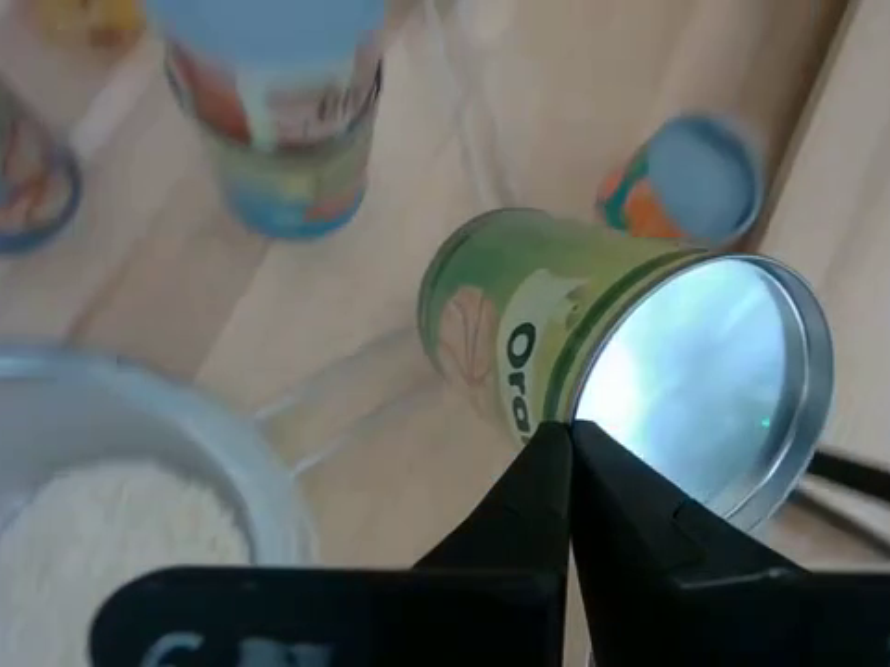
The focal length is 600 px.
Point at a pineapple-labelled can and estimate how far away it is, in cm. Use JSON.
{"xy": [293, 191], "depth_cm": 22.3}
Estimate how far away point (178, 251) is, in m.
0.266
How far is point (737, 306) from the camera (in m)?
0.128
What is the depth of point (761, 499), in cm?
13.9
